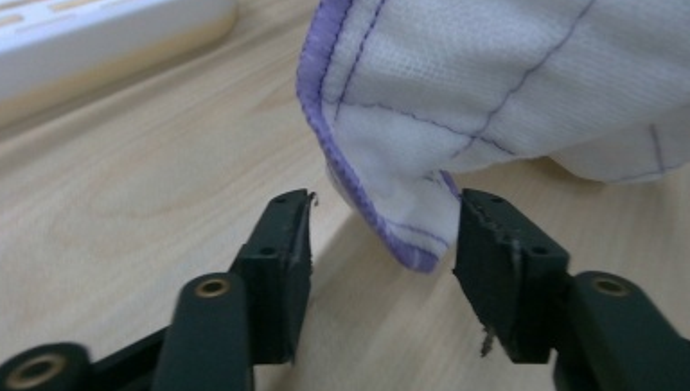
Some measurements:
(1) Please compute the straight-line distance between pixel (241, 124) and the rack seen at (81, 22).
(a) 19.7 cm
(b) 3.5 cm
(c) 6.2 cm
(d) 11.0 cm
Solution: (c)
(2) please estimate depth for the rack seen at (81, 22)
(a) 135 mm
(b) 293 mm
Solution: (a)
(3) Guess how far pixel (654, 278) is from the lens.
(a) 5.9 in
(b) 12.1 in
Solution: (a)
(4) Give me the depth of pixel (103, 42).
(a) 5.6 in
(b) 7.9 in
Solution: (a)
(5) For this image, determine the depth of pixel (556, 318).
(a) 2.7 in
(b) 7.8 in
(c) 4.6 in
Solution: (a)
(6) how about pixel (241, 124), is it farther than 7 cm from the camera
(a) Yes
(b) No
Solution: (a)
